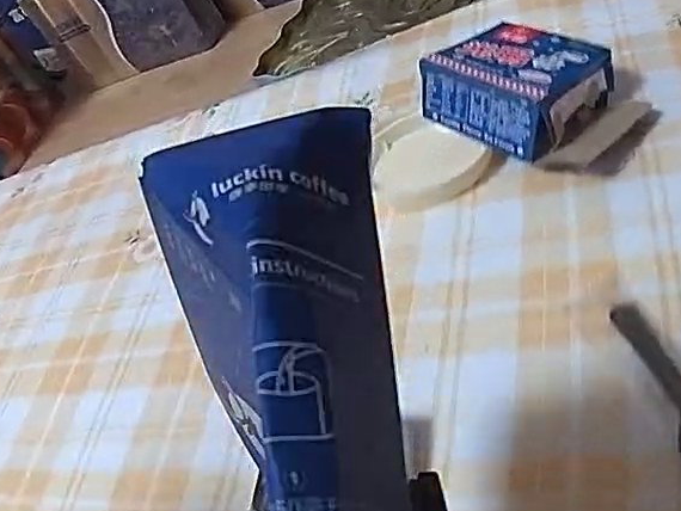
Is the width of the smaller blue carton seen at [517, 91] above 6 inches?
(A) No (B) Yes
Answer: A
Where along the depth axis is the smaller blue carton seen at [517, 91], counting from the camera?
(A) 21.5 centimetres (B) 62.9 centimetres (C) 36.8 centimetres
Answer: C
